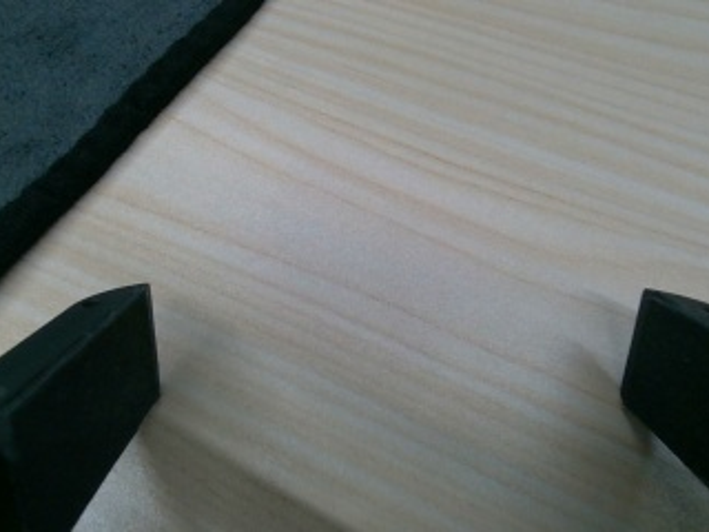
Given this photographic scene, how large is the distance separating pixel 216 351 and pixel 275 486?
2.9 cm

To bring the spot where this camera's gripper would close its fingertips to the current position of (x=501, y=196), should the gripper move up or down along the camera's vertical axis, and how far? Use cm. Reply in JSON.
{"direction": "up", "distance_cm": 2.4}

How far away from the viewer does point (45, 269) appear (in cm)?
10.7

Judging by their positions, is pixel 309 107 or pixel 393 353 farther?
pixel 309 107

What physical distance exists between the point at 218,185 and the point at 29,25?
0.285ft

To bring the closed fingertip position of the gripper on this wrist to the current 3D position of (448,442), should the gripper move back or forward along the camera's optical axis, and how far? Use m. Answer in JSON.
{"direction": "back", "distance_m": 0.020}

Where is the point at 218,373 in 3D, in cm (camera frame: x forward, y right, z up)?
(9.7, -2.8, -2.2)

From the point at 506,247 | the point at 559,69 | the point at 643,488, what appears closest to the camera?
the point at 643,488

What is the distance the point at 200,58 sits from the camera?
0.139 metres

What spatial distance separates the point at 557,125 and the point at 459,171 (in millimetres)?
32

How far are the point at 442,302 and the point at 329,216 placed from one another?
3.3cm

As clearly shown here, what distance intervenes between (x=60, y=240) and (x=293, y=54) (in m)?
0.082

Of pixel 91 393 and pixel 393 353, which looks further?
pixel 393 353

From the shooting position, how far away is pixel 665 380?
7.6cm

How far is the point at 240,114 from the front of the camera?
130mm

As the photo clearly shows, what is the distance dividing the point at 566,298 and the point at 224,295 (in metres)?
0.075

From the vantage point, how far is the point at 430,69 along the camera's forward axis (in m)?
0.139

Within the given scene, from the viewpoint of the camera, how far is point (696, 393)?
0.071m

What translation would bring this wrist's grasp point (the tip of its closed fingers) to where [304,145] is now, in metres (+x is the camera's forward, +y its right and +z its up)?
(0.013, -0.019, 0.038)

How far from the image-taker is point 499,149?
0.126m

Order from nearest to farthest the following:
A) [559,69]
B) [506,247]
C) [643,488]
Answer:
[643,488] → [506,247] → [559,69]

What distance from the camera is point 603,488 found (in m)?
0.089

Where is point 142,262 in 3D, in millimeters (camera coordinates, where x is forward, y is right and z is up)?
(108, -48, 1)

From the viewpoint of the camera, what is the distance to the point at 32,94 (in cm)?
13.1

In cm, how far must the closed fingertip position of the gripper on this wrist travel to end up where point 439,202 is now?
2.7

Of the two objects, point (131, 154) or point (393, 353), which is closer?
point (393, 353)

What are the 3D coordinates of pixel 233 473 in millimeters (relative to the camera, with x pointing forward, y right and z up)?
(89, -23, -39)
